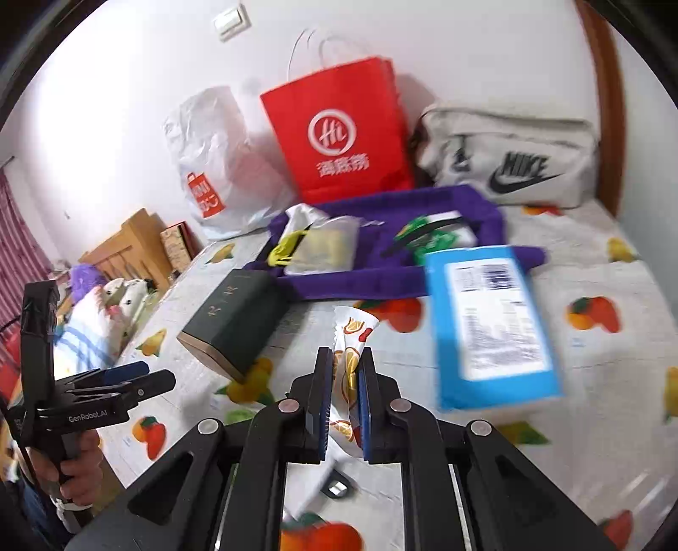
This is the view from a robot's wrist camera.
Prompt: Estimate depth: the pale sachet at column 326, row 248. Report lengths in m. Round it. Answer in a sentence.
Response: The distance from the camera to the pale sachet at column 326, row 248 is 0.34 meters.

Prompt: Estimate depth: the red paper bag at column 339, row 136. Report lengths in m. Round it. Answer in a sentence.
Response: The distance from the camera to the red paper bag at column 339, row 136 is 0.40 meters.

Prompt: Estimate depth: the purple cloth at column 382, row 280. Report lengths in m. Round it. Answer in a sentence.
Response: The distance from the camera to the purple cloth at column 382, row 280 is 0.28 meters.

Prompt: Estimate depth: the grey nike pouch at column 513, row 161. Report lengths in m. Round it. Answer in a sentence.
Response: The distance from the camera to the grey nike pouch at column 513, row 161 is 0.32 meters.

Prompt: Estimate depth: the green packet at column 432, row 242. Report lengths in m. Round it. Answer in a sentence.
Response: The distance from the camera to the green packet at column 432, row 242 is 0.30 meters.

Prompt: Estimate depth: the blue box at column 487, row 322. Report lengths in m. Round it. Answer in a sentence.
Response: The distance from the camera to the blue box at column 487, row 322 is 0.17 meters.

